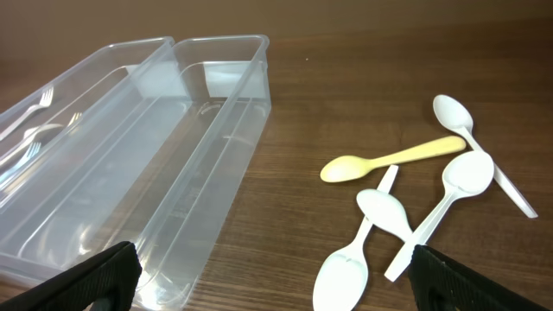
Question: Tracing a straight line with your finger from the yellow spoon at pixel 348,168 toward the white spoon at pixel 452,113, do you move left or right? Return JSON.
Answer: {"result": "right"}

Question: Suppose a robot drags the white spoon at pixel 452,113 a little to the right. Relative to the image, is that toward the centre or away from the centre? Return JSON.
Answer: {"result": "away from the centre"}

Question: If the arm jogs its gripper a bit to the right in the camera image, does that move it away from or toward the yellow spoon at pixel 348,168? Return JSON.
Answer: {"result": "toward"}

